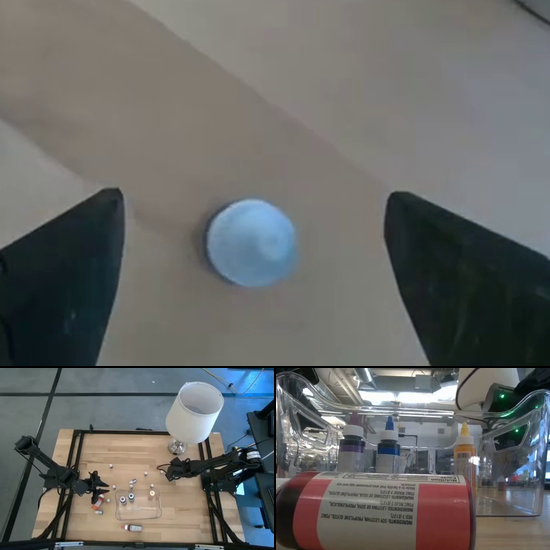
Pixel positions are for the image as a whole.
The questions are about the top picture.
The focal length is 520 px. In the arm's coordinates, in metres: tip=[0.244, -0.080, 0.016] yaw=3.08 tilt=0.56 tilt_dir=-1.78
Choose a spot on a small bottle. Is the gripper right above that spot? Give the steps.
Small bottle: pixel (251, 242)
Going straight down, the gripper lands at: (242, 226)
Gap right in the image ≈ 0.002 m
Gap up in the image ≈ -0.004 m
Image right, in the arm's axes = (cos(yaw), sin(yaw)) = (cos(3.08), sin(3.08)) = (-0.998, 0.062)
Image up, in the arm's axes = (-sin(yaw), cos(yaw)) = (-0.062, -0.998)
Move = gap right × image right + gap up × image up = 0.002 × (-0.998, 0.062) + (-0.004) × (-0.062, -0.998) = (-0.002, 0.004) m
Target = tip + move = (0.244, -0.080) + (-0.002, 0.004) = (0.242, -0.076) m
Length of the move = √((-0.002)² + 0.004²) = 0.004 m
Lined up (within 0.02 m)? 0.004 < 0.02, so yes
